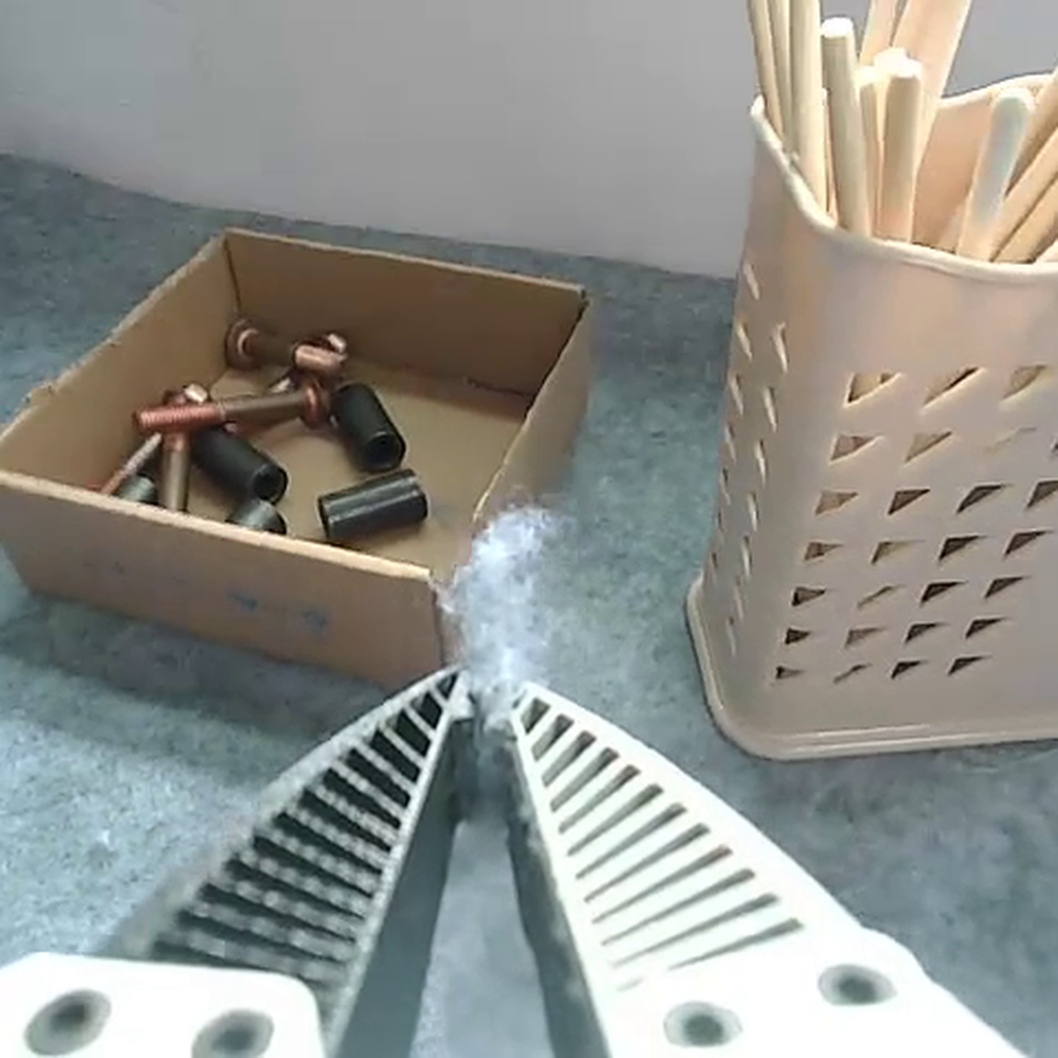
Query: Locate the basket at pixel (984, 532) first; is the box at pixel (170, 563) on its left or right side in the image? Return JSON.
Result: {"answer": "left"}
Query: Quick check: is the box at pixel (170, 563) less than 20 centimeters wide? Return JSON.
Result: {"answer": true}
